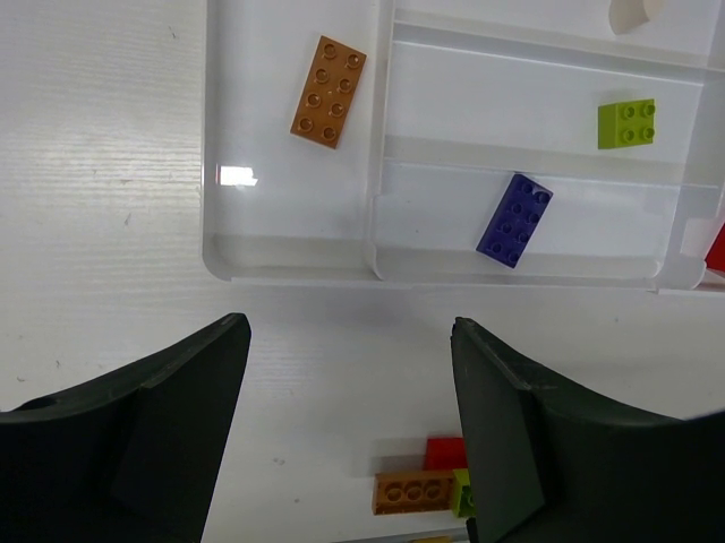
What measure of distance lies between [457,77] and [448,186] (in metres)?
0.074

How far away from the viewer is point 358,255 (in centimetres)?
32.3

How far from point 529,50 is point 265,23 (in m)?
0.181

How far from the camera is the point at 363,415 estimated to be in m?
0.355

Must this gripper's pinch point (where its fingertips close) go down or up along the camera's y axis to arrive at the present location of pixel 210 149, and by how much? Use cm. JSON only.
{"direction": "up", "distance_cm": 9.5}

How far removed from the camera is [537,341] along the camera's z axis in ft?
1.216

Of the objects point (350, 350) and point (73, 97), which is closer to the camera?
point (73, 97)

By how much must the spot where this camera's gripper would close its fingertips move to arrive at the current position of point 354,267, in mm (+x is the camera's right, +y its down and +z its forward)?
(0, -23, 175)

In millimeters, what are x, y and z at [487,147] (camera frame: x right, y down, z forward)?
(91, -93, 322)

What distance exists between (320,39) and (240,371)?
22.8 cm

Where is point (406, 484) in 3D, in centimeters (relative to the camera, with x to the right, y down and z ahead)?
(3.4, 16.4, 34.7)

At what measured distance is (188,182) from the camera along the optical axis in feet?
0.955

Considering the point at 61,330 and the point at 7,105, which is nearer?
the point at 7,105

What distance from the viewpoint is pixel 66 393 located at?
0.080m

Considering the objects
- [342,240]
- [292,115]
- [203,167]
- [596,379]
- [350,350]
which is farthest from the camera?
[596,379]

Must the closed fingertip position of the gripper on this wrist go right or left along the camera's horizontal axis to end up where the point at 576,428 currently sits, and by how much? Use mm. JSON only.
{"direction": "right", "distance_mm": 35}

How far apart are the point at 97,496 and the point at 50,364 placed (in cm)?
29.0

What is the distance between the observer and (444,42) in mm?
300

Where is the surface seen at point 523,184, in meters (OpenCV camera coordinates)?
(0.117, -0.066, 0.321)

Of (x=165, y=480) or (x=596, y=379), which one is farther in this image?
(x=596, y=379)

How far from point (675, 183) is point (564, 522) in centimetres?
38.1

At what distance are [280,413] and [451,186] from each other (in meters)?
0.214

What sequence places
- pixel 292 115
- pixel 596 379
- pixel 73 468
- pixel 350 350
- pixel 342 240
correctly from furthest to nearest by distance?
pixel 596 379 > pixel 350 350 > pixel 342 240 > pixel 292 115 > pixel 73 468

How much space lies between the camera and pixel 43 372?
0.301 meters

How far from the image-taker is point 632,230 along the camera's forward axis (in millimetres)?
361

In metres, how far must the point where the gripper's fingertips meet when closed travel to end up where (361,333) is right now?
0.191

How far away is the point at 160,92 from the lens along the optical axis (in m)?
0.276
